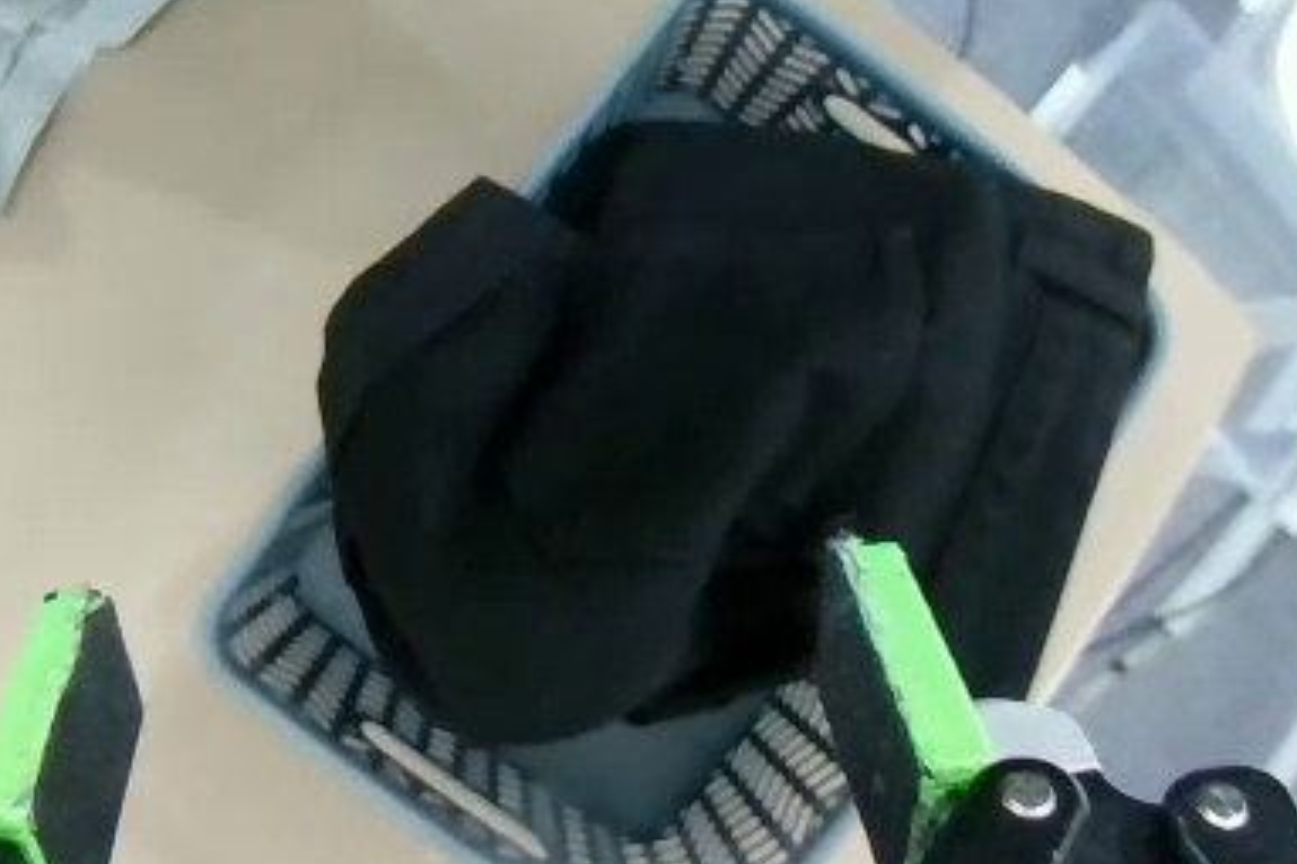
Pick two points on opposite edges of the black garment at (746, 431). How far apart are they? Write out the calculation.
Physical span ≈ 19.1 cm
Opposite edges: (716, 128), (771, 681)
Span in pixels = √((771 − 716)² + (681 − 128)²) = 556 px
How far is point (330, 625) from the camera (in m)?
0.50
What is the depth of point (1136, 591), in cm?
143.4
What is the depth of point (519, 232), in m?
0.37
